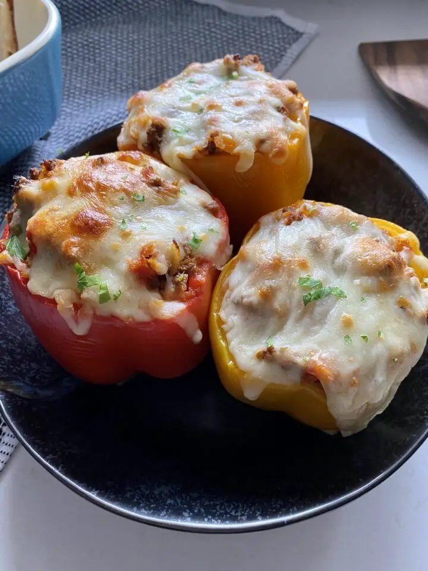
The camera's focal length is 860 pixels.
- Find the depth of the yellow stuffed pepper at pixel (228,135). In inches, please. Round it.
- 16 inches
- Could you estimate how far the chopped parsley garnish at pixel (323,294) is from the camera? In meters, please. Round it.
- 0.36 meters
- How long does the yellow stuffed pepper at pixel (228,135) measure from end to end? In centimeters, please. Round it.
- 9 centimeters
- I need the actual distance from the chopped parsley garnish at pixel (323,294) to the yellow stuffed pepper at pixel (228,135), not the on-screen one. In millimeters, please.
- 93 millimeters
